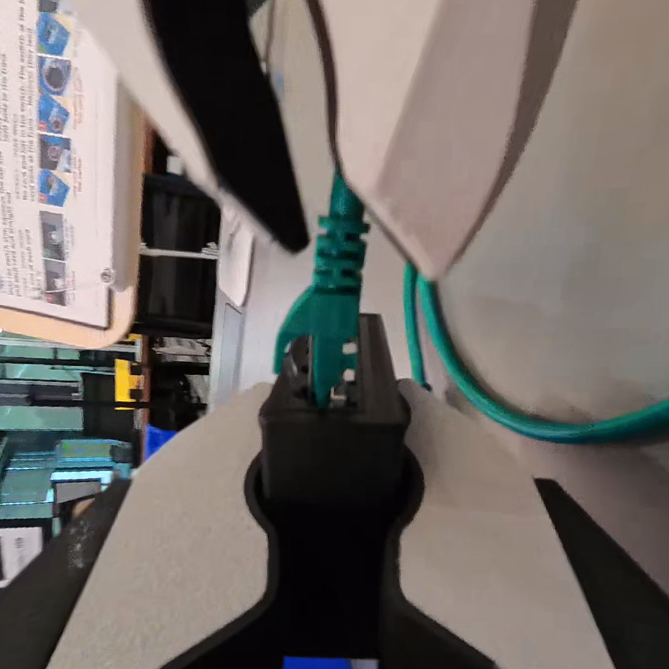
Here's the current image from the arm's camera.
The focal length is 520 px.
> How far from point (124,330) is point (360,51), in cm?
49.3 cm
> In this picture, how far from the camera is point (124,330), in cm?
50.3 cm
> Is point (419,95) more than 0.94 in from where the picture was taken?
yes
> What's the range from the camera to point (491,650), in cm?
5.8 cm
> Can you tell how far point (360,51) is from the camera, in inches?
2.2 in
